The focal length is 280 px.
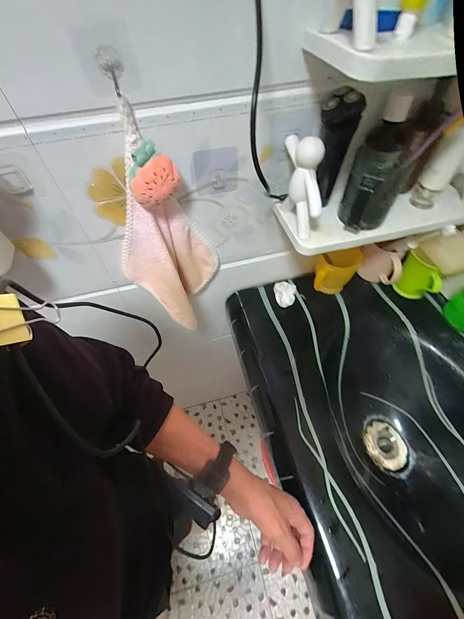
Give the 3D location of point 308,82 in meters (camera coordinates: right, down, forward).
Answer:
(0.098, -0.293, 0.355)

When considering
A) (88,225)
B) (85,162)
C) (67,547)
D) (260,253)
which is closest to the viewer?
(67,547)

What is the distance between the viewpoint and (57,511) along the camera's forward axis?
305 mm

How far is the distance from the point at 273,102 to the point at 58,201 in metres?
0.331

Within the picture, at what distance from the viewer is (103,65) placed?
0.308 meters

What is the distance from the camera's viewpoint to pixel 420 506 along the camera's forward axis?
515 mm

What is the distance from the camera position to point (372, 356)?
633 millimetres

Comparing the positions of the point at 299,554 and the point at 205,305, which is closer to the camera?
the point at 299,554

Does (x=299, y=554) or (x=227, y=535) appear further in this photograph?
(x=227, y=535)

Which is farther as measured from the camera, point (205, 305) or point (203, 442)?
point (205, 305)

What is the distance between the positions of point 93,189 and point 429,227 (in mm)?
532

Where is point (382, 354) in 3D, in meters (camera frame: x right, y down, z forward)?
(0.342, 0.103, 0.624)

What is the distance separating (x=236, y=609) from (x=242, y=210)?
125.1cm

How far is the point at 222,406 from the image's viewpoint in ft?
4.210

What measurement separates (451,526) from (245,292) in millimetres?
578

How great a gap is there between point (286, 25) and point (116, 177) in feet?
0.896

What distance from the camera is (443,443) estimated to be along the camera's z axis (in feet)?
1.786

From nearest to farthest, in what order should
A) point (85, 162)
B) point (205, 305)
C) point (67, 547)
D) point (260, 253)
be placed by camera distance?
point (67, 547), point (85, 162), point (260, 253), point (205, 305)

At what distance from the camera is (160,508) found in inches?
15.34

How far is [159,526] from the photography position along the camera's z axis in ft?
1.264

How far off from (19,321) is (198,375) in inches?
33.95

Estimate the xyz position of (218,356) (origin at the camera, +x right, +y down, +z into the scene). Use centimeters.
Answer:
(-4.5, 15.6, 91.7)

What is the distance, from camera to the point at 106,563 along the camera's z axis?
1.042 ft
